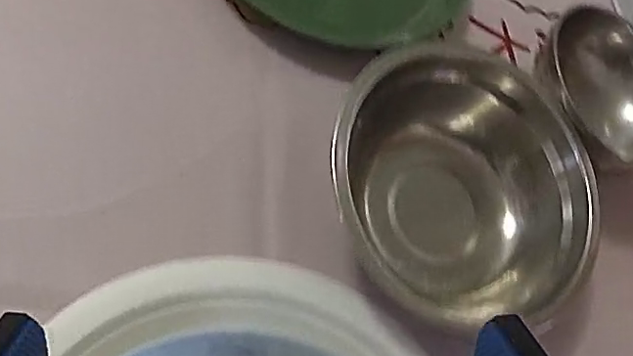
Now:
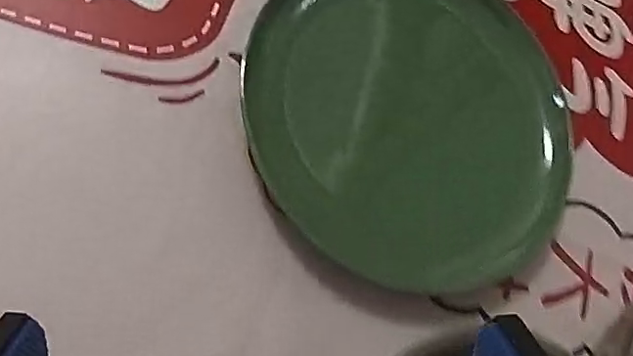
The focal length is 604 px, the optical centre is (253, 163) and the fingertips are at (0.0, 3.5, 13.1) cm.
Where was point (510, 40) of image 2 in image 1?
out of view
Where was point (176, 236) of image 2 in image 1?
[182, 53]
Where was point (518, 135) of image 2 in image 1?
out of view
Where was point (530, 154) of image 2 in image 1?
out of view
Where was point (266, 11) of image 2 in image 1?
out of view
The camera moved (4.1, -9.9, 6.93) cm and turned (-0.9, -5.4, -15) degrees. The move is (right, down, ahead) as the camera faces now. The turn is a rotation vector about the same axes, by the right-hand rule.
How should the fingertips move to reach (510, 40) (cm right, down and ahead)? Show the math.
Match in image 1: out of view, so can't triangulate
Depth by eye ≈ 30.0 cm
Right of the camera ≈ 13.8 cm
Down from the camera ≈ -6.6 cm
Offset = (right, down, depth) - fingertips = (13.8, -6.6, 30.0) - (0.0, 3.5, 13.1) = (13.8, -10.1, 16.9) cm
Is that point where the fingertips would close? no
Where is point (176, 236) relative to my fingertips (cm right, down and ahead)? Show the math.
Match in image 1: (182, 53)
Lens distortion: small
Without the rotation = (182, 53) rotated by (0.9, 5.4, 15) degrees = (270, 37)
Parallax in y = 37 - 236 = -199 px
Pixels from centre = 37 - 163 = -126 px
Depth = (focal length × move down - pixels from centre × move ahead) / parallax = (604 × (-9.9) - (-126) × 6.93) / (-199) = (-5979.6 - (-873.18)) / (-199) = -5106.42 / (-199) = 25.7 cm
Right of the camera = (x - centre x) × depth / focal length = (176 - 253) × 25.7 / 604 = -3.3 cm
Down from the camera = (y - centre y) × depth / focal length = (236 - 163) × 25.7 / 604 = 3.1 cm
Offset = (right, down, depth) - fingertips = (-3.3, 3.1, 25.7) - (0.0, 3.5, 13.1) = (-3.3, -0.4, 12.6) cm
Is that point where the fingertips would close? no
